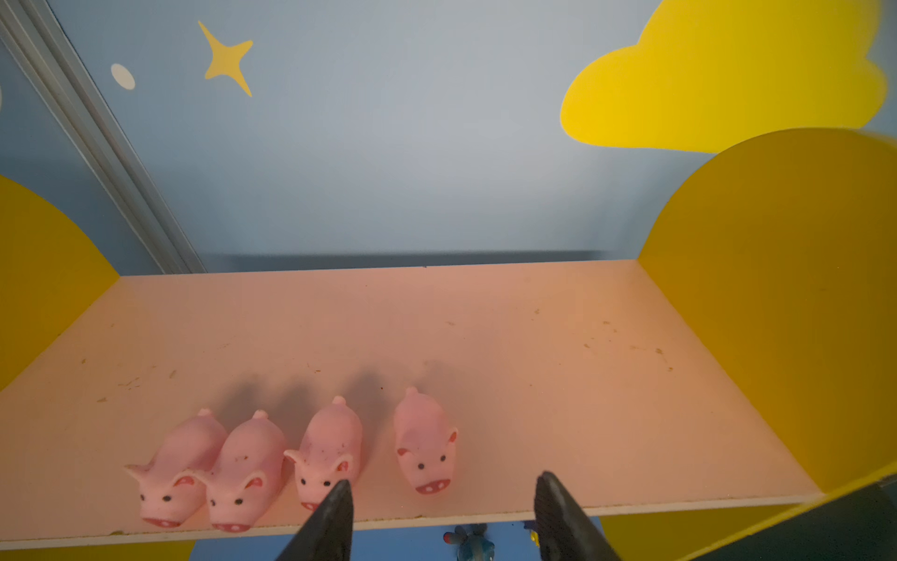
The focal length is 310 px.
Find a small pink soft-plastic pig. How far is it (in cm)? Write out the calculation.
Position in the image: (173, 493)
Opposite edges: (161, 445), (203, 500)
Apparent size = sqrt((203 - 161)^2 + (500 - 445)^2) = 69 px
Physical size ≈ 3.3 cm
Depth = focal length * physical size / apparent size = 310 * 3.3 / 69 = 14.8 cm
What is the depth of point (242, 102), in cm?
31.7
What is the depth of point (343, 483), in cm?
8.9
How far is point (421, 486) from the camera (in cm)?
15.6
